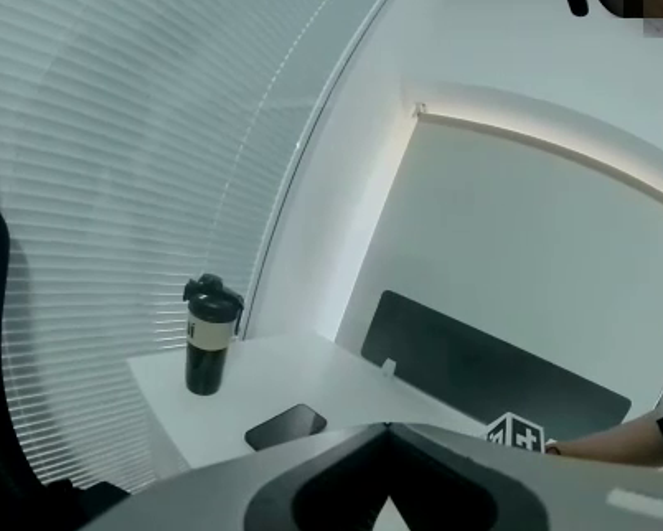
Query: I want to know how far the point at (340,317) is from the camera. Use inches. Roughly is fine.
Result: 40 inches
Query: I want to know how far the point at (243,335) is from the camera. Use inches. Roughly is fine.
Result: 28 inches
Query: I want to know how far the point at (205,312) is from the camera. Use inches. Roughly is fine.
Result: 15 inches
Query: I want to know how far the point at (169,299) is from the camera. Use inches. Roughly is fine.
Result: 20 inches
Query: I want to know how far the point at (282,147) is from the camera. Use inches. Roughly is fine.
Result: 25 inches
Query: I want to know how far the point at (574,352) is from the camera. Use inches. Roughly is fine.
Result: 21 inches
